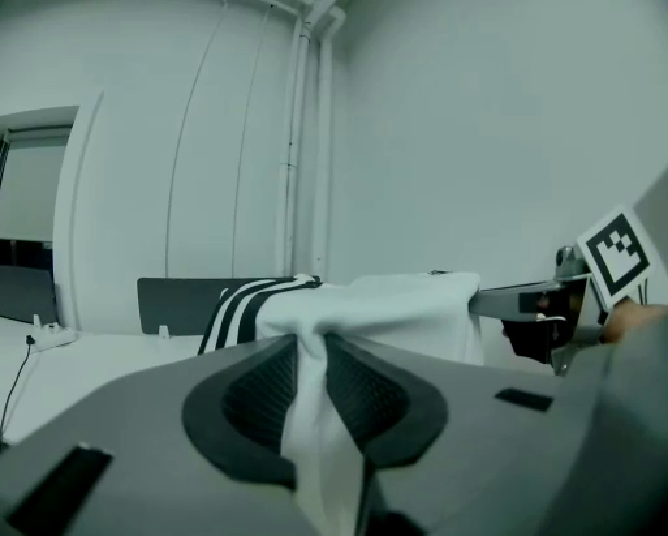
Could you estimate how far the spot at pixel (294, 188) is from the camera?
922 mm

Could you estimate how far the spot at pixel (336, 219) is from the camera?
1157 mm

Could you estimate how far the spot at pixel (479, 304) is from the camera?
178 mm

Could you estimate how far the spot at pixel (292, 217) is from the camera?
932 mm

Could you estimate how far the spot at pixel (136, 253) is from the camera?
592 mm

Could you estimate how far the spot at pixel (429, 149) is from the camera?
762 mm

